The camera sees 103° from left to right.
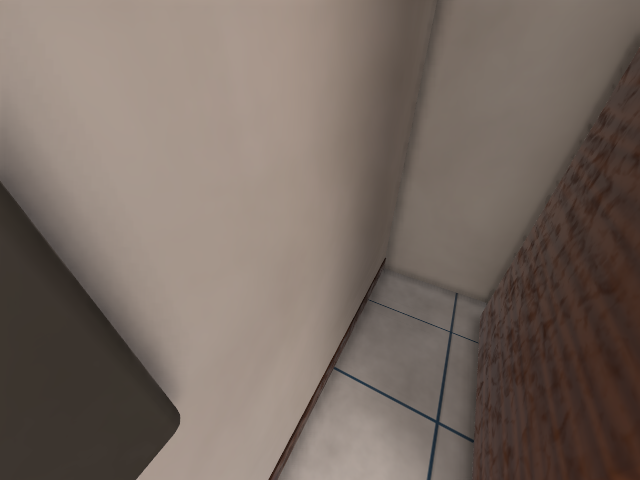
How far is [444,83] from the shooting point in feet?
2.273

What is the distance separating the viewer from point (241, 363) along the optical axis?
0.300m

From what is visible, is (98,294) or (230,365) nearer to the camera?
(98,294)

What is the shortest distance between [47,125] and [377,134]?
486 mm

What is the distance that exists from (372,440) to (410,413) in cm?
12.4

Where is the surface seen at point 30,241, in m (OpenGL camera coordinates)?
(-0.096, -0.001, -0.086)

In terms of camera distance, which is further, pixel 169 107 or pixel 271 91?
pixel 271 91

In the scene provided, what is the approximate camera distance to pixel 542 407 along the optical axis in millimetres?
402

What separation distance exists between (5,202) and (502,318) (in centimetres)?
87.6

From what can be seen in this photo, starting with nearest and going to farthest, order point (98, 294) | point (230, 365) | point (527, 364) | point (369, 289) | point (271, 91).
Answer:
1. point (98, 294)
2. point (271, 91)
3. point (230, 365)
4. point (527, 364)
5. point (369, 289)

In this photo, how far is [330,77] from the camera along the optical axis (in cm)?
29.2

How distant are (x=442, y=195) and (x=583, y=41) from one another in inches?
17.16

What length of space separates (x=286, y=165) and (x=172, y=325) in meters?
0.176

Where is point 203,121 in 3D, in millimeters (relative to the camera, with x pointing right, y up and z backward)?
(-76, 77, -169)

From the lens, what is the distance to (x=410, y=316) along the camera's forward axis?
924 millimetres

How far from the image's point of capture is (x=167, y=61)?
0.140 meters

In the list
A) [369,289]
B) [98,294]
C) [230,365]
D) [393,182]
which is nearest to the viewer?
[98,294]

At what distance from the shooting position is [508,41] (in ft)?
1.957

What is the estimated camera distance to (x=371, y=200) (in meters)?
0.614

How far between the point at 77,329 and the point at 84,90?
103 millimetres

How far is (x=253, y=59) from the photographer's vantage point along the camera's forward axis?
190 millimetres

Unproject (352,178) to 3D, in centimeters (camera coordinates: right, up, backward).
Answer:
(5.7, 10.8, -45.3)

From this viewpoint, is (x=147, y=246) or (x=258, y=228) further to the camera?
(x=258, y=228)
